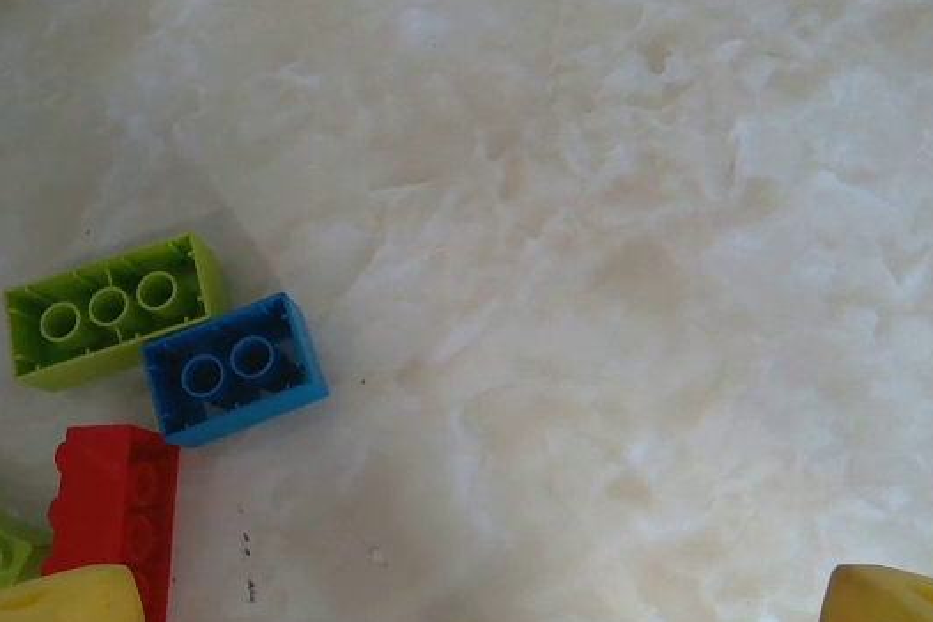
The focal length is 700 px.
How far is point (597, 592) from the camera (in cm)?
21.0
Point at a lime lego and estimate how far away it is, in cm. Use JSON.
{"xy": [110, 307], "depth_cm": 22.6}
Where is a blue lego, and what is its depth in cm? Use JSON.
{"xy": [234, 367], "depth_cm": 21.1}
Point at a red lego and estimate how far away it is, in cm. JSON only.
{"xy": [119, 518], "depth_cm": 19.2}
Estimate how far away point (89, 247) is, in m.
0.25
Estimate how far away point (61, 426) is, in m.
0.23
